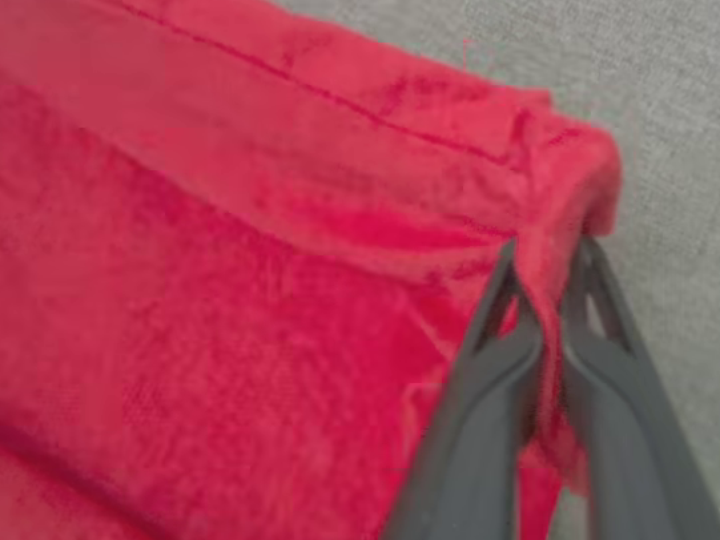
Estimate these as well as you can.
Prompt: Can you tell how far the spot at pixel x=181, y=216 is from the camera in metres?
Response: 0.184

Prompt: Find the distance between the spot at pixel x=298, y=520 and the camera. Use metres.
Response: 0.156

Prompt: From the camera, how far is the spot at pixel x=41, y=222 in metres?
Response: 0.193

